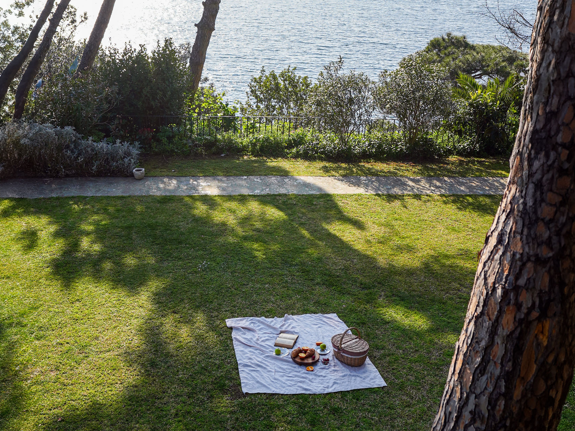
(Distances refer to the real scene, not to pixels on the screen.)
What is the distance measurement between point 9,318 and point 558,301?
4.68m

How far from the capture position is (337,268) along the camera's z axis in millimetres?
6104

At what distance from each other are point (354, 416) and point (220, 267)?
9.03 ft

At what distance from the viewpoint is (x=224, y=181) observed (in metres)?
9.53

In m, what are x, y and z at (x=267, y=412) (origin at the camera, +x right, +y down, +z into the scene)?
(-0.16, 1.53, 3.68)

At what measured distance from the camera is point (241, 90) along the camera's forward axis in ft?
108

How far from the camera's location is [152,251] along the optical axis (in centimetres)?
625

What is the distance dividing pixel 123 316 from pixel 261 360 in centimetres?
155

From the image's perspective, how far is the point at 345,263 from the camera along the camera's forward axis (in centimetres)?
628

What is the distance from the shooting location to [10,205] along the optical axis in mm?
7521

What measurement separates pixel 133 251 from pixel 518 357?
16.4 feet

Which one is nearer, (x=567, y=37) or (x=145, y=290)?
(x=567, y=37)

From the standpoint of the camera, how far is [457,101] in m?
12.2

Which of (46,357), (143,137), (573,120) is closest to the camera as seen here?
(573,120)

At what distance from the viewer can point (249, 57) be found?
152 ft

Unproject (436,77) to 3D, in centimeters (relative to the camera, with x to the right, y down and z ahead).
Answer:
(342, -318, 1105)

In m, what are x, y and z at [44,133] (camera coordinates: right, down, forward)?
(-4.48, -1.52, 8.66)

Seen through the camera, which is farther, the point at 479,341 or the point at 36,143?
the point at 36,143

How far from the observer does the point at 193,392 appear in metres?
3.82

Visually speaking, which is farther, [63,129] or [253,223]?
[63,129]

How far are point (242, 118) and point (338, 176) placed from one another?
425 cm

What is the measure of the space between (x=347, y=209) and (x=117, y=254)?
397 centimetres

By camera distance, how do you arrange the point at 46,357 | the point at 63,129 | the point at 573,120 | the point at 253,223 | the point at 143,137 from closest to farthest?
the point at 573,120 → the point at 46,357 → the point at 253,223 → the point at 63,129 → the point at 143,137
